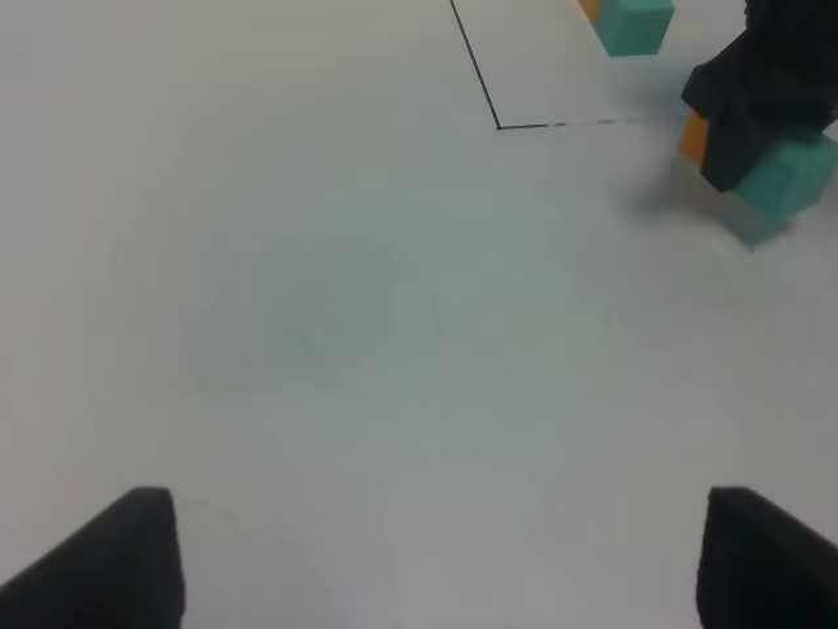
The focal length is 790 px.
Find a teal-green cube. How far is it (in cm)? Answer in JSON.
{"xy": [630, 26], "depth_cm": 57.5}
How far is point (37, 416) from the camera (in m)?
0.38
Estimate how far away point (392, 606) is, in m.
0.34
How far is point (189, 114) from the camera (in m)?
0.51
